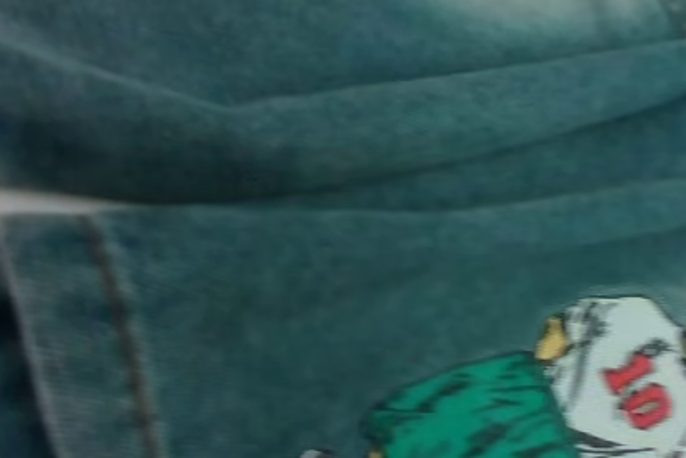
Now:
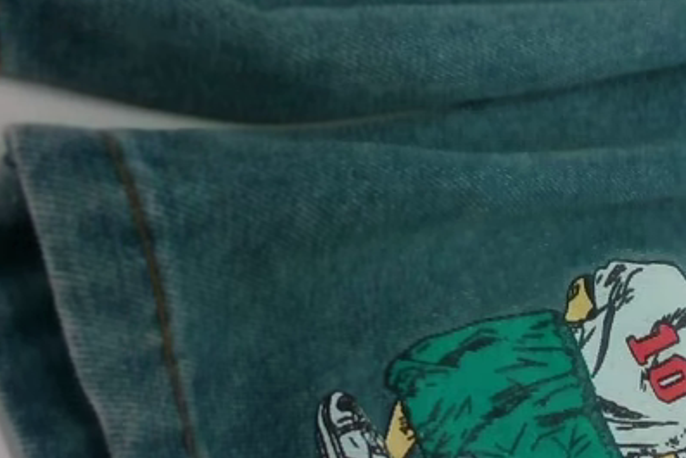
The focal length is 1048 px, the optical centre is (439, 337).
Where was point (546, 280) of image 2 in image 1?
[520, 322]
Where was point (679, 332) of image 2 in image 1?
[654, 361]
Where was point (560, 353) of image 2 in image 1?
[534, 391]
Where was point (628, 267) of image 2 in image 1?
[600, 302]
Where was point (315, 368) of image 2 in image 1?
[292, 425]
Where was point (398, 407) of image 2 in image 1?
[374, 454]
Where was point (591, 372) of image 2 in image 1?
[566, 406]
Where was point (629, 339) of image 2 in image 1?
[604, 371]
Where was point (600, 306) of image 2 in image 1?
[574, 342]
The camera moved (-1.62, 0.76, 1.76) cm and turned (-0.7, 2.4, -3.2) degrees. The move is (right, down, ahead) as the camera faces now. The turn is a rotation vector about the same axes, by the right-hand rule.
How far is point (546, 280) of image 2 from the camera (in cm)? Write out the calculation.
Match in image 1: (520, 322)
Lens distortion: small
Without the rotation = (520, 322) rotated by (0.7, -2.4, 3.2) degrees = (477, 313)
Disparity in x = 477 - 546 = -69 px
Pixels from centre = 477 - 439 = 38 px
Depth = (focal length · move right - pixels from centre · move ahead) / disparity = (1048 · (-1.62) - 38 · 1.76) / (-69) = (-1697.76 - 66.88) / (-69) = -1764.64 / (-69) = 25.6 cm
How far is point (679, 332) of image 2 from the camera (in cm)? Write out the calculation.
Match in image 1: (654, 361)
Lens distortion: small
Without the rotation = (654, 361) rotated by (0.7, -2.4, 3.2) degrees = (607, 359)
Disparity in x = 607 - 679 = -72 px
Pixels from centre = 607 - 439 = 168 px
Depth = (focal length · move right - pixels from centre · move ahead) / disparity = (1048 · (-1.62) - 168 · 1.76) / (-72) = (-1697.76 - 295.68) / (-72) = -1993.44 / (-72) = 27.7 cm
